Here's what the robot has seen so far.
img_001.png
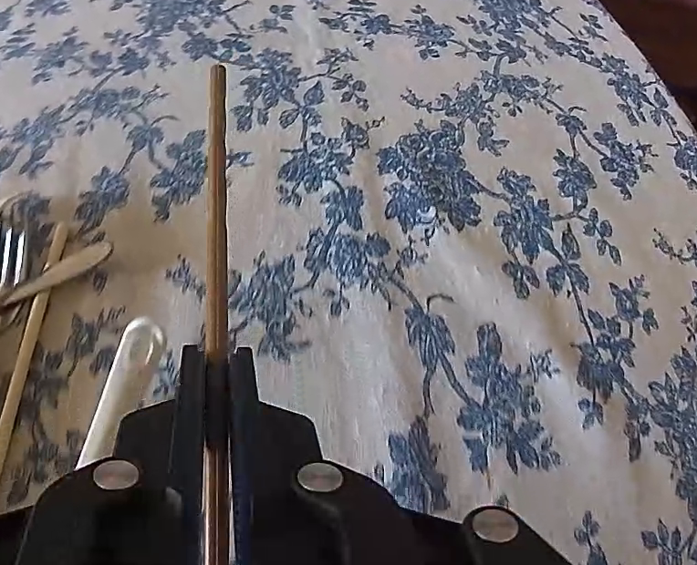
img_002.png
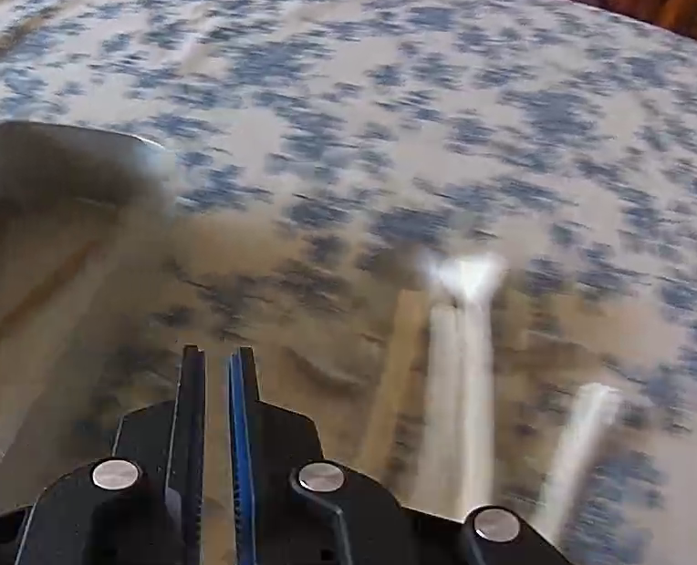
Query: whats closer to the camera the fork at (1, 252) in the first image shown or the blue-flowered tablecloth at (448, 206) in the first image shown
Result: Between the fork at (1, 252) in the first image shown and the blue-flowered tablecloth at (448, 206) in the first image shown, the one more in the foreground is the fork.
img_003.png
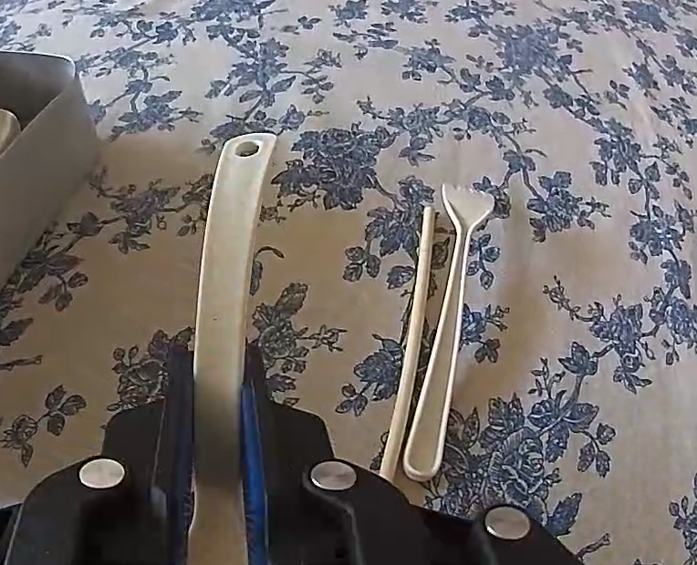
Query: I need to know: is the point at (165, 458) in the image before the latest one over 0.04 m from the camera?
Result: Yes
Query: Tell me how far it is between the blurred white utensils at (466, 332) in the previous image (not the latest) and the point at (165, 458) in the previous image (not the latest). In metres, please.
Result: Between the blurred white utensils at (466, 332) in the previous image (not the latest) and the point at (165, 458) in the previous image (not the latest), the distance is 0.180 m.
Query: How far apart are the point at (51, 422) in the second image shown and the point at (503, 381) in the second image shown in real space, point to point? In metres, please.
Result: The straight-line distance between the point at (51, 422) in the second image shown and the point at (503, 381) in the second image shown is 0.193 m.
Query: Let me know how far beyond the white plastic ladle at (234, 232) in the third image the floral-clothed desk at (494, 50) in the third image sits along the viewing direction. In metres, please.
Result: The depth gap between the white plastic ladle at (234, 232) in the third image and the farther floral-clothed desk at (494, 50) in the third image is 0.230 m.
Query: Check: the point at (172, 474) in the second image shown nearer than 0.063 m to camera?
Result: No
